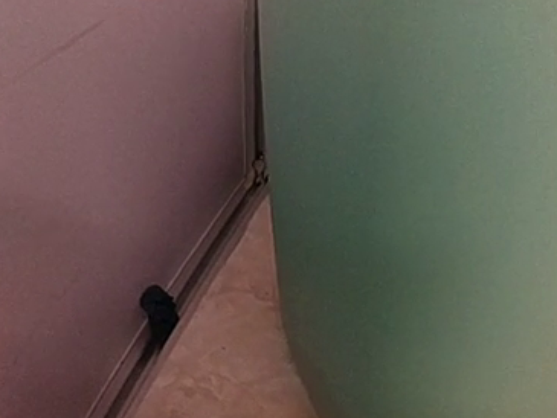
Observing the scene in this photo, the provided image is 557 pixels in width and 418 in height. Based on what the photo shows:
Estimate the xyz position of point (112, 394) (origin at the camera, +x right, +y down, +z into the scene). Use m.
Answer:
(-0.115, 0.121, 0.337)

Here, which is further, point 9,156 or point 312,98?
point 9,156

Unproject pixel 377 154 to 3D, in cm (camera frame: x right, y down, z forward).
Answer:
(2.4, -1.3, 12.9)

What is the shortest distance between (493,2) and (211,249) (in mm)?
382

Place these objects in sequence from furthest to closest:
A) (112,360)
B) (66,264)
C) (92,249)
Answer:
(112,360)
(92,249)
(66,264)

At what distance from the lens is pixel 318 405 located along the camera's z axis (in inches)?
10.13

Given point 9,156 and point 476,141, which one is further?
point 9,156

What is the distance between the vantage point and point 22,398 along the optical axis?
25.8 cm

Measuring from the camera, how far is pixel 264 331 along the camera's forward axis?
0.33 m

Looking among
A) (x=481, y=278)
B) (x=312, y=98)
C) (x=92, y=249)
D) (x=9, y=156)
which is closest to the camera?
(x=481, y=278)

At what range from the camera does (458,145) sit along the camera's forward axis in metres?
0.11

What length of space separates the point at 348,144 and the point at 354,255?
37mm

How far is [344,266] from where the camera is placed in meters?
0.17

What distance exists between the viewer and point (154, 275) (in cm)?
39.5

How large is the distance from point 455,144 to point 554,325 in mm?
67

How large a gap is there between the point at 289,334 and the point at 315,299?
0.09 m

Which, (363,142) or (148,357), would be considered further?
(148,357)

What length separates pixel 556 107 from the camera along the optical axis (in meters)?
0.10

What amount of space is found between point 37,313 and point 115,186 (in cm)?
9.6

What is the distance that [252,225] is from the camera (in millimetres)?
422

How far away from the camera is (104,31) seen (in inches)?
11.28

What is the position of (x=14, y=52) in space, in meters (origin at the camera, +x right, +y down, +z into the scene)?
(-0.123, -0.072, 0.223)
